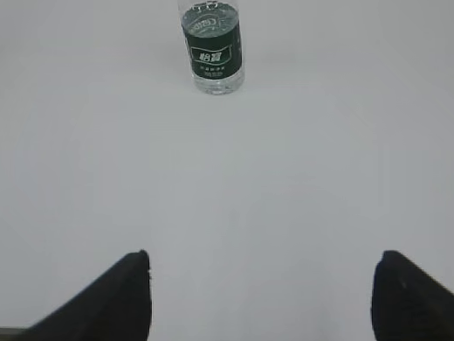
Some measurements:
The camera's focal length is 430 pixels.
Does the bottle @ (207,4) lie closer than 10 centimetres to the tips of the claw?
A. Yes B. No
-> B
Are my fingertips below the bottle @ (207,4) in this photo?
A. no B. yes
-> B
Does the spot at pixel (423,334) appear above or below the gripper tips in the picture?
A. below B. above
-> A
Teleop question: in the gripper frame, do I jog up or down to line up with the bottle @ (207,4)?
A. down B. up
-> B
